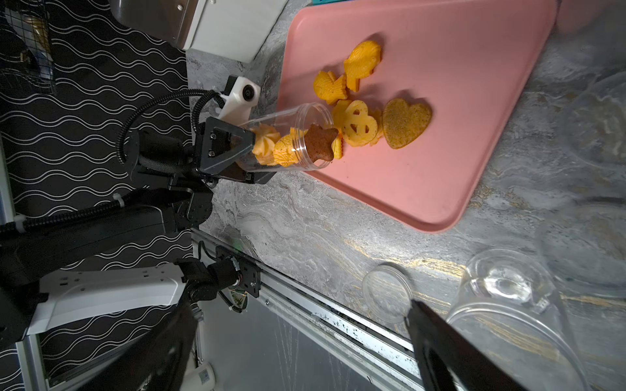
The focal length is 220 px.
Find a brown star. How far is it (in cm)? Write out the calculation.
Pixel: (319, 144)
Edges: (304, 142), (332, 147)
Span in the image = sqrt((332 - 304)^2 + (147 - 142)^2) = 28 px
Real span: about 3.1 cm
Depth = focal length * real span / span in the image = 220 * 3.1 / 28 = 24.4 cm
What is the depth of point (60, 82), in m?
0.53
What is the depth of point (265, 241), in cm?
47.7
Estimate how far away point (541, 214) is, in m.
0.19
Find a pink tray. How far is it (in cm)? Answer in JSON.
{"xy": [440, 152], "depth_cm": 23.4}
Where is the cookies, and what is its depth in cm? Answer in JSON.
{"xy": [271, 149], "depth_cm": 24.9}
